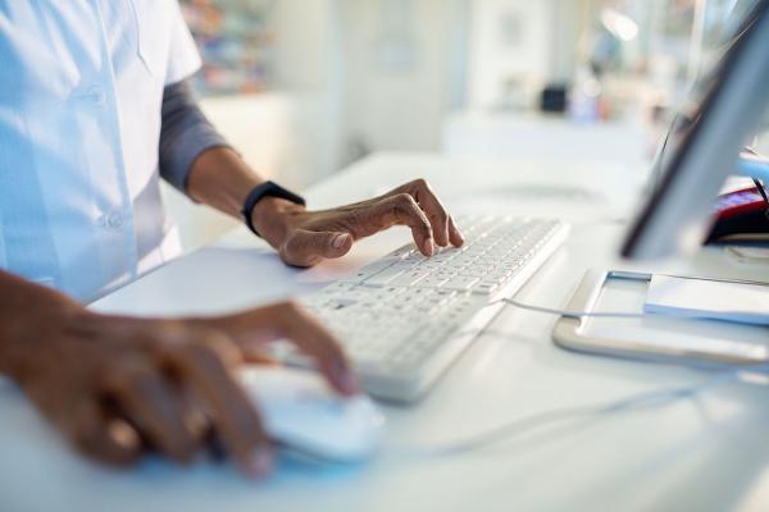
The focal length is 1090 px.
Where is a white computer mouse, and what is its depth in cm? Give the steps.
Location: (314, 415)
Opposite edges: (240, 378), (378, 446)
Size in the image = sqrt((378 - 240)^2 + (446 - 378)^2) = 154 px
Physical size ≈ 9.0 cm
Depth = focal length * physical size / size in the image = 1090 * 9.0 / 154 = 63.7 cm
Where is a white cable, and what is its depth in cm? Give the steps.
Location: (572, 414)
Opposite edges: (397, 449), (767, 368)
Size in the image = sqrt((767 - 397)^2 + (449 - 368)^2) = 379 px
Physical size ≈ 24.2 cm
Depth = focal length * physical size / size in the image = 1090 * 24.2 / 379 = 69.6 cm
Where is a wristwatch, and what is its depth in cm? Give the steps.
Location: (267, 193)
Opposite edges: (241, 213), (292, 192)
Size in the image = sqrt((292 - 241)^2 + (213 - 192)^2) = 55 px
Physical size ≈ 5.8 cm
Depth = focal length * physical size / size in the image = 1090 * 5.8 / 55 = 114.9 cm
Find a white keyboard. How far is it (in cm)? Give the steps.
Location: (429, 301)
Opposite edges: (291, 362), (563, 224)
Size in the image = sqrt((563 - 291)^2 + (362 - 224)^2) = 305 px
Physical size ≈ 23.0 cm
Depth = focal length * physical size / size in the image = 1090 * 23.0 / 305 = 82.2 cm
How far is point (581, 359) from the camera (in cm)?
78.4
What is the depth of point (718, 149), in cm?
64.7
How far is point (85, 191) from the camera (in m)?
1.039
